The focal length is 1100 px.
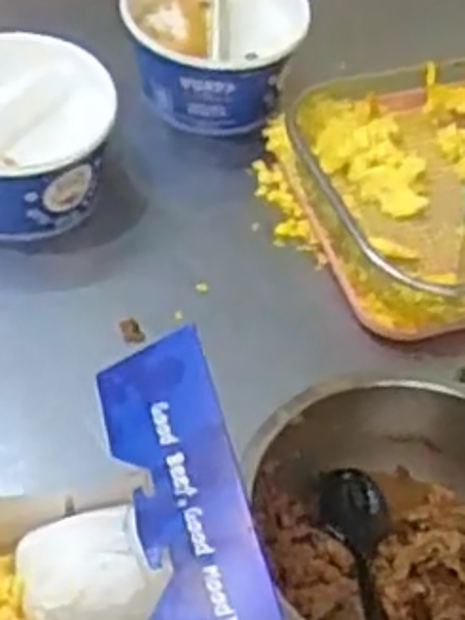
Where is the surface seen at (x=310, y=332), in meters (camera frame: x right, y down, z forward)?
(0.049, 0.014, 0.691)

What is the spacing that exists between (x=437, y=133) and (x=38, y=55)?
0.895ft

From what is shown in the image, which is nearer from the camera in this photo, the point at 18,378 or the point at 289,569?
the point at 289,569

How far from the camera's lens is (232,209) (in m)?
0.750

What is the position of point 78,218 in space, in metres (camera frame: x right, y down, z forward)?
(-0.097, -0.057, 0.726)

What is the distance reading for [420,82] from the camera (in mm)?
781

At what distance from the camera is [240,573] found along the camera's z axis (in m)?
0.411

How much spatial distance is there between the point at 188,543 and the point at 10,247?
0.332 m

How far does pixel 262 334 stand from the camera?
68.7 cm

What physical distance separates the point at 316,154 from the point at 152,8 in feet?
0.523

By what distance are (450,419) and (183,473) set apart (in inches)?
7.63

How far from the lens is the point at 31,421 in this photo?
62.0 centimetres

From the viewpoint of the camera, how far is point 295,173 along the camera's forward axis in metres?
0.738

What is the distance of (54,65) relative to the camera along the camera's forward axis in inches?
28.82

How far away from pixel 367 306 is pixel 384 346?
0.089ft

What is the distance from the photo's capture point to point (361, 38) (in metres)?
0.949

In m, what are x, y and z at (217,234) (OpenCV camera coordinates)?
(-0.009, -0.049, 0.734)

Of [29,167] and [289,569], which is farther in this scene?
[29,167]

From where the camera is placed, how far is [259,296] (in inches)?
27.67
